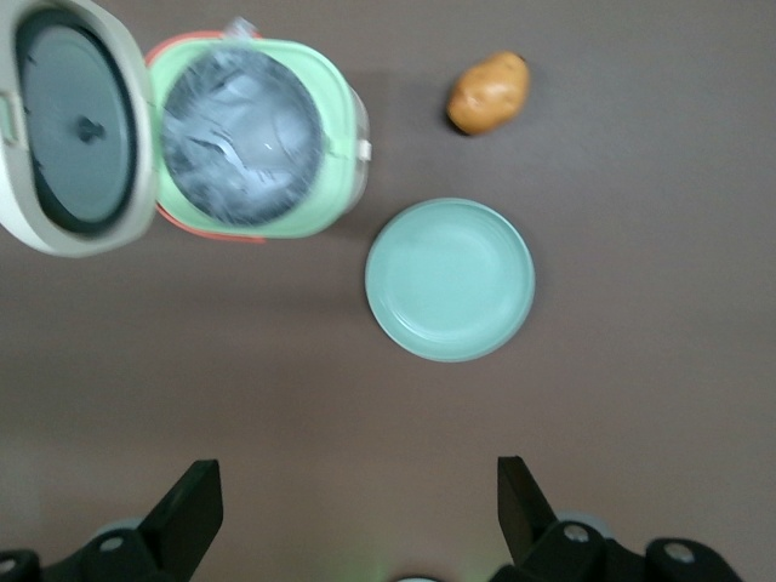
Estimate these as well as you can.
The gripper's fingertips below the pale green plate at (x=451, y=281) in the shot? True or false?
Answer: true
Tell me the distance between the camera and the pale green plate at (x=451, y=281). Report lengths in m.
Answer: 0.577
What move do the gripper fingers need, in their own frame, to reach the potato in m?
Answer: right 0.105, up 0.212 and forward 0.350
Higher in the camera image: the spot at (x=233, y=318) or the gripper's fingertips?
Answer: the spot at (x=233, y=318)
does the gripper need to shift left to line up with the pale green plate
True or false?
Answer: false
